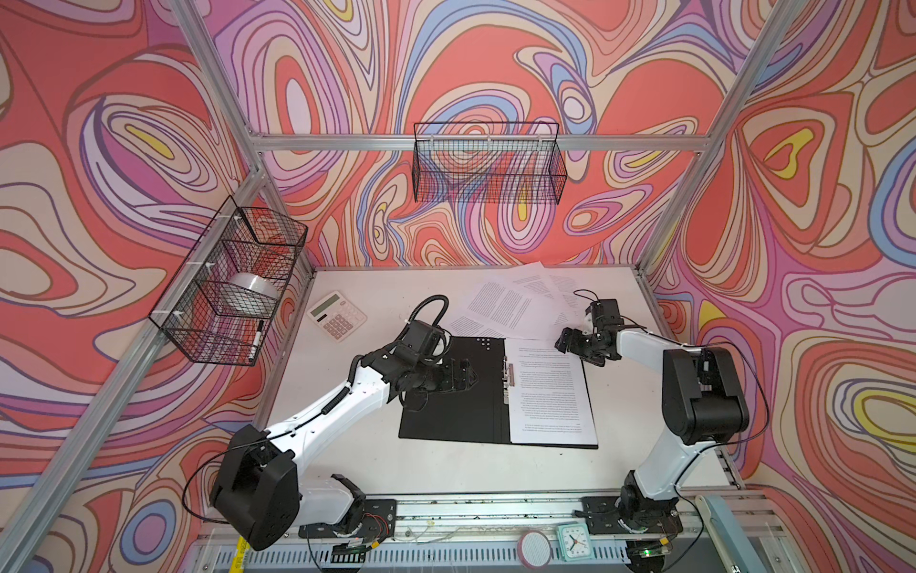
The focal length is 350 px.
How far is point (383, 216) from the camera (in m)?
1.117
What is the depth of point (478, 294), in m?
1.159
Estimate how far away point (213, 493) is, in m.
0.433
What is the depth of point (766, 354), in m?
0.768
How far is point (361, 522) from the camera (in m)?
0.737
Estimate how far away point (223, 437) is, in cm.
81.9
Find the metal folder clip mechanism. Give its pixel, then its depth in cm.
(508, 368), 96.8 cm
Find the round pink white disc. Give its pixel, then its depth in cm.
(535, 549), 67.9 cm
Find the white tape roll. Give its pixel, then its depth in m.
(253, 286), 0.750 m
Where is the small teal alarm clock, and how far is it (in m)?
(575, 541), 0.705 m
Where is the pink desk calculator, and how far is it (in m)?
(335, 313), 1.079 m
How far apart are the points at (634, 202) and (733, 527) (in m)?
0.864
